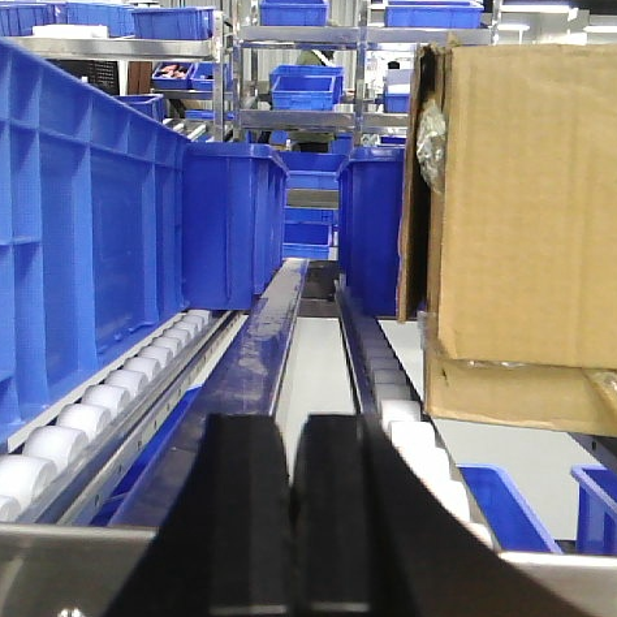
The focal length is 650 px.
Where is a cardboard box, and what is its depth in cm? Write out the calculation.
Location: (560, 262)
Edges: (553, 46), (553, 427)
Span in pixels = 427 - 46 = 381 px
True span: about 19.6 cm
Distance = focal length * true span / span in pixels = 650 * 19.6 / 381 = 33.4 cm
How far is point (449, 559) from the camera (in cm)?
7.1
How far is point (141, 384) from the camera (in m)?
0.431
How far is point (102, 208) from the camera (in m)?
0.411
